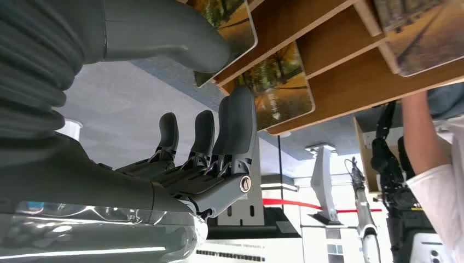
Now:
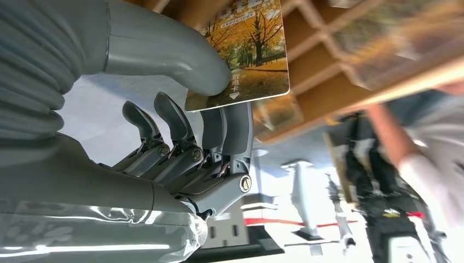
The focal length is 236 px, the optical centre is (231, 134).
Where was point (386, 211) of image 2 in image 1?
[413, 206]
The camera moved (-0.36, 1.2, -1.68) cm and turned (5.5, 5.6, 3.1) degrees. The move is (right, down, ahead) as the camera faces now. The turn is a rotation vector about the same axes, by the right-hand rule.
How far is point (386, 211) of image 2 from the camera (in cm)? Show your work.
Match in image 1: (413, 206)
Lens distortion: small
Without the rotation = (413, 206) rotated by (-5.5, -5.6, -3.1) degrees = (388, 217)
Disparity in y = 217 - 211 = 6 px, too small to triangulate
Estimated depth ≈ 112.6 cm
